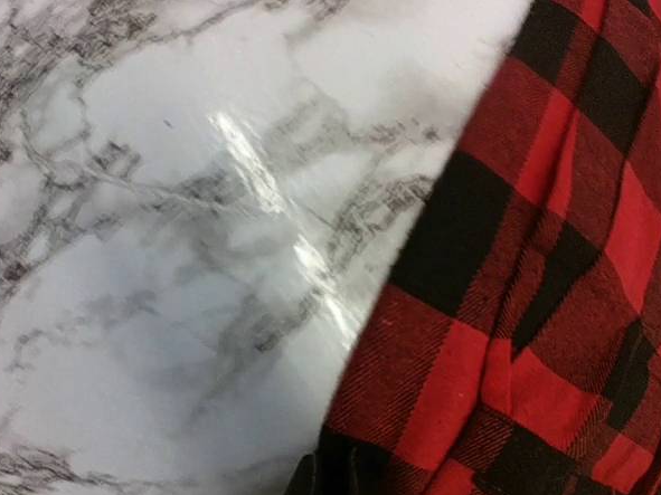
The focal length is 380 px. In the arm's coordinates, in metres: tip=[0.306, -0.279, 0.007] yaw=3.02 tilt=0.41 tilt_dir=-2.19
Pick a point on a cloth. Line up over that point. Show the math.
Cloth: pixel (507, 401)
Going straight down, the gripper lands at: (334, 470)
Gap right in the image ~ 0.050 m
Gap up in the image ~ 0.015 m
Image right, in the arm's axes = (cos(yaw), sin(yaw)) = (cos(3.02), sin(3.02)) = (-0.993, 0.121)
Image up, in the arm's axes = (-sin(yaw), cos(yaw)) = (-0.121, -0.993)
Move = gap right * image right + gap up * image up = 0.050 * (-0.993, 0.121) + 0.015 * (-0.121, -0.993) = (-0.051, -0.009) m
Goal = tip + move = (0.306, -0.279) + (-0.051, -0.009) = (0.255, -0.288) m
Length of the move = sqrt((-0.051)**2 + (-0.009)**2) = 0.052 m
Already lined up (within 0.02 m)? 0.052 >= 0.02, so no
